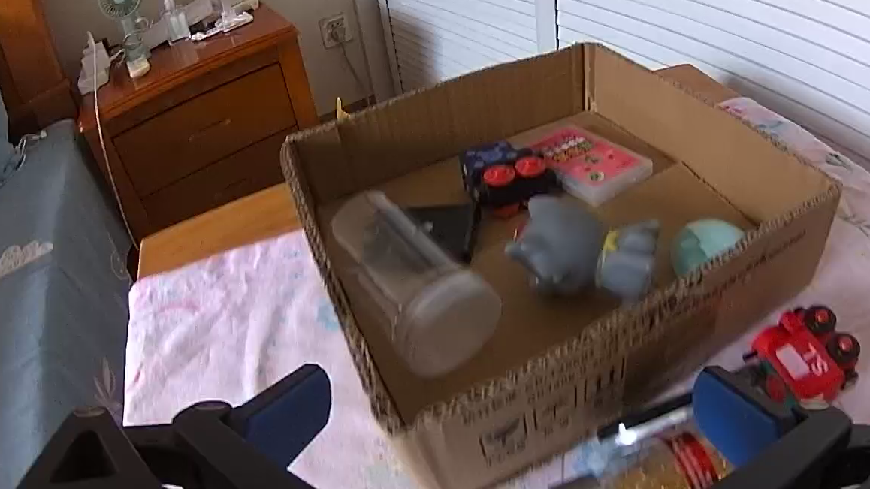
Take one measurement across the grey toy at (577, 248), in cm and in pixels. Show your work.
Physical span ≈ 6.8 cm
Edges: (517, 239), (654, 261)
Span in the image = √((654 − 517)² + (261 − 239)²) = 139 px
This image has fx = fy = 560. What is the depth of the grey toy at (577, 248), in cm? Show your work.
Depth = focal length × physical span ÷ span in the image = 560 × 6.8 ÷ 139 = 27.4 cm
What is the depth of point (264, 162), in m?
1.101
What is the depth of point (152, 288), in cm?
35.2
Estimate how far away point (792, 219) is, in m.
0.239
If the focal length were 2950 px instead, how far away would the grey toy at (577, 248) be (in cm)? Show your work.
Depth = focal length × physical span ÷ span in the image = 2950 × 6.8 ÷ 139 = 144.3 cm
